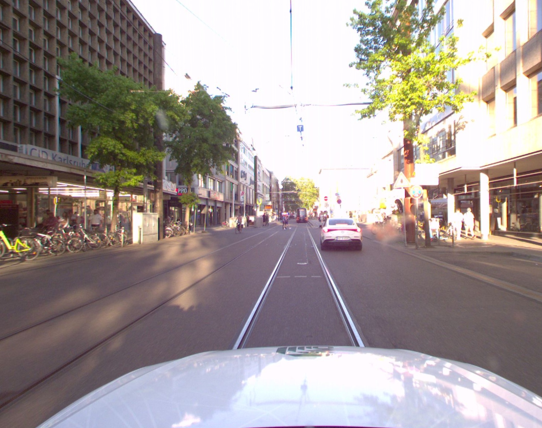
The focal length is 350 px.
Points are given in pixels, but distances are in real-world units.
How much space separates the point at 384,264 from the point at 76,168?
1464 centimetres

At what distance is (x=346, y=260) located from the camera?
39.0 feet

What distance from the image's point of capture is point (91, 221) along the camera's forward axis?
70.1ft

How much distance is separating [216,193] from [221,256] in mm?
41025

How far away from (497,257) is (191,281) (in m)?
10.4

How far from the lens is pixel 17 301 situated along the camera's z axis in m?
6.87

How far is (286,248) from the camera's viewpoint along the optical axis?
1650 cm

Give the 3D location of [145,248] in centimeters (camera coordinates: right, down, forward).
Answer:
(-577, 160, 1702)

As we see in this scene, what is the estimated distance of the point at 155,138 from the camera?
22269 mm

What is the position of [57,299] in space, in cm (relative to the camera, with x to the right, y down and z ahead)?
(-400, 159, 702)

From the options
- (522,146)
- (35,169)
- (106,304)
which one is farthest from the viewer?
(35,169)

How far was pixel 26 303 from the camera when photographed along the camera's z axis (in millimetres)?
6717

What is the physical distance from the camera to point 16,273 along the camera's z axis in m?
9.84

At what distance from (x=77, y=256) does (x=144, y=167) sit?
6857mm

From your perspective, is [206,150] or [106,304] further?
[206,150]

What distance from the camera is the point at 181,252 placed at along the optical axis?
1551cm

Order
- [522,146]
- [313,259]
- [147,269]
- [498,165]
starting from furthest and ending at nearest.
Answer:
[498,165], [522,146], [313,259], [147,269]

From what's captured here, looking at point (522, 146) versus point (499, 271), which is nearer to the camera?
point (499, 271)

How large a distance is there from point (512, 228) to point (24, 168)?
27.3 meters

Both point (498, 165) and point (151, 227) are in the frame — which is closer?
point (498, 165)

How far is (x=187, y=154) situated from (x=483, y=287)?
22.6m

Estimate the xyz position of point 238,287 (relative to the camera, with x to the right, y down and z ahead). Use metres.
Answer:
(-0.65, 1.57, 7.61)

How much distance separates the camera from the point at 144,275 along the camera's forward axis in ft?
31.6
